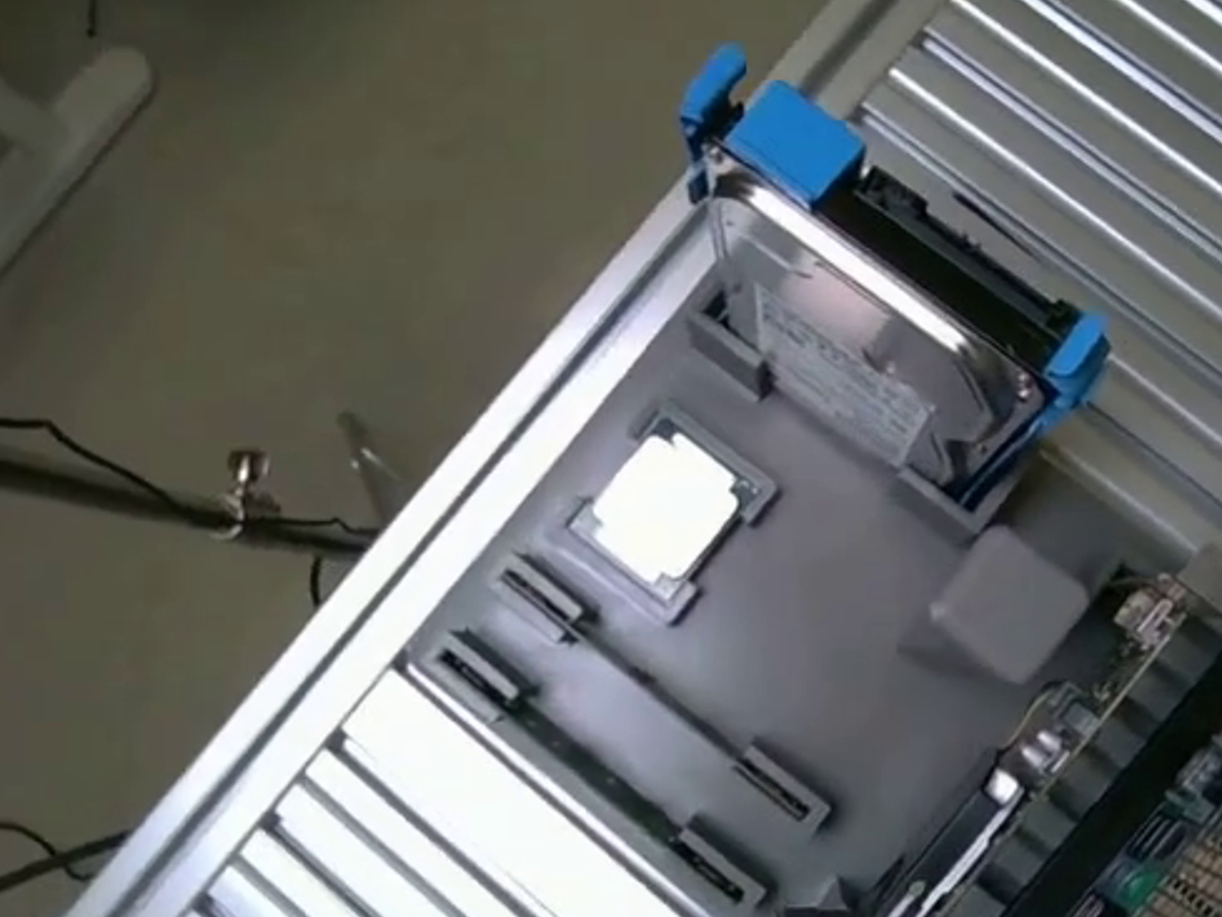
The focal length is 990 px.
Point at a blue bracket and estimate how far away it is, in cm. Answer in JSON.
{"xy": [795, 139], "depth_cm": 22.4}
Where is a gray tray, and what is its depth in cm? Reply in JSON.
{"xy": [872, 640], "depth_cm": 36.1}
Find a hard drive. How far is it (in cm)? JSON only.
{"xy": [857, 374], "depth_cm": 28.4}
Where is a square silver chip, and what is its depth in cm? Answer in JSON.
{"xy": [664, 509], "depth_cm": 35.7}
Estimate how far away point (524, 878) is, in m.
0.366
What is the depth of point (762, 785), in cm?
33.6
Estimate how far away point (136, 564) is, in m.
1.211
